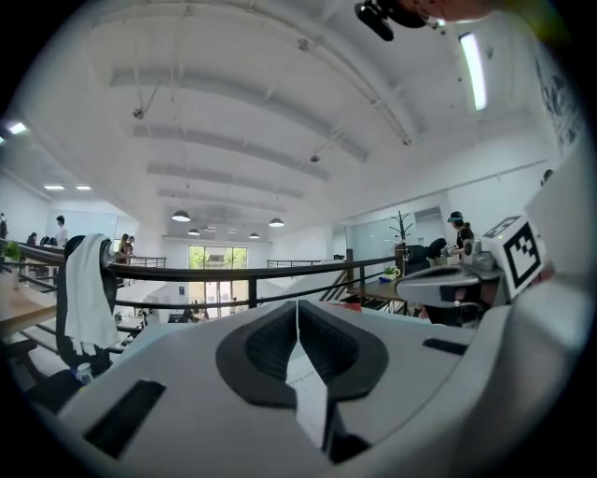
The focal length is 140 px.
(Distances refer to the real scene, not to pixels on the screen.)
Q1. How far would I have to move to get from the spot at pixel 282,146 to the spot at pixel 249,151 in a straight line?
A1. The distance from the spot at pixel 282,146 to the spot at pixel 249,151 is 827 millimetres.

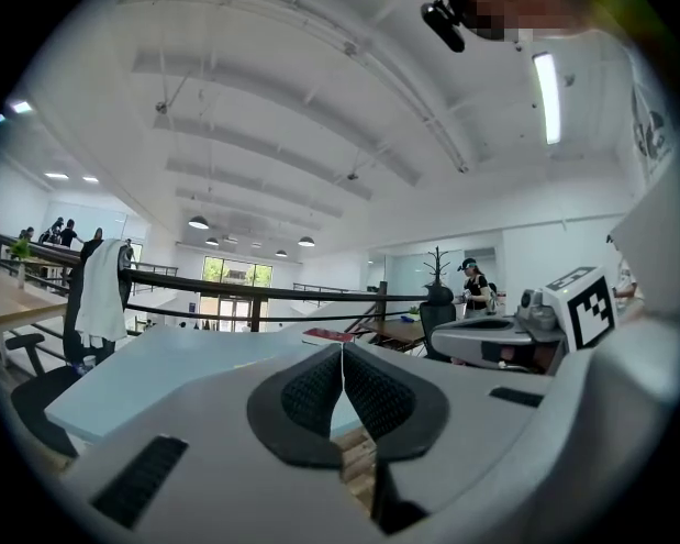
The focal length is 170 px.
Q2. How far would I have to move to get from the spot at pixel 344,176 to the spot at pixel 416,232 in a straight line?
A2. The distance from the spot at pixel 344,176 to the spot at pixel 416,232 is 2200 millimetres.

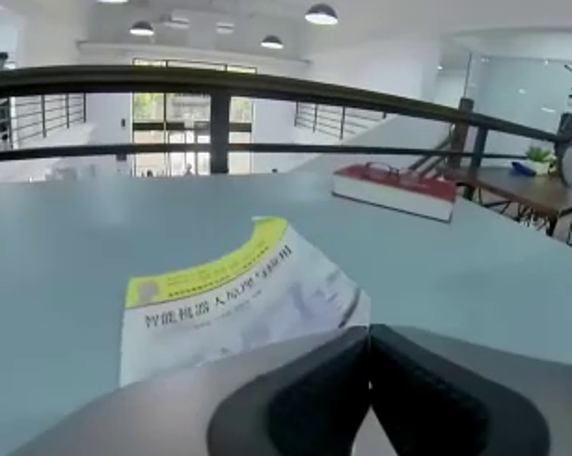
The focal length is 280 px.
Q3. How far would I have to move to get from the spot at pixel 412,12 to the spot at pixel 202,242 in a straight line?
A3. The distance from the spot at pixel 412,12 to the spot at pixel 202,242 is 4956 millimetres.

